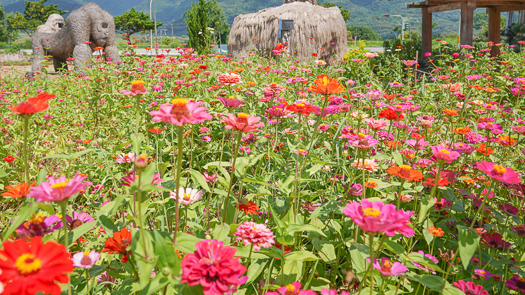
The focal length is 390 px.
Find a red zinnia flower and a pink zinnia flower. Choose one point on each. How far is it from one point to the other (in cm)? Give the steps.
Red zinnia flower: at (31, 269), depth ≈ 40.5 cm
Pink zinnia flower: at (379, 218), depth ≈ 45.6 cm
Gap across the image ≈ 37.9 cm
Depth gap = 45.6 - 40.5 = 5.1 cm
Straight-line distance = √(gap across the image² + depth gap²) = √(37.9² + 5.1²) = 38.2 cm
